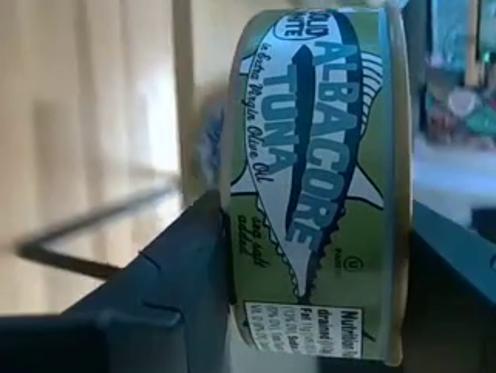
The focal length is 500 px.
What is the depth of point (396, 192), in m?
0.08
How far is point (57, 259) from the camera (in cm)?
31.2
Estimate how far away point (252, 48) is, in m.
0.09
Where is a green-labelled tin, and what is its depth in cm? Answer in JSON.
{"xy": [314, 140], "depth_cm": 8.3}
